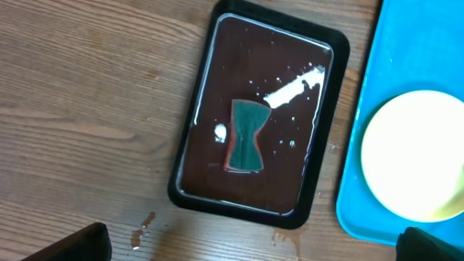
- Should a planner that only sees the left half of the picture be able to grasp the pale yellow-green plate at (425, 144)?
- no
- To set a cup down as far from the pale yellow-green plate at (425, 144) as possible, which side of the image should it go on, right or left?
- left
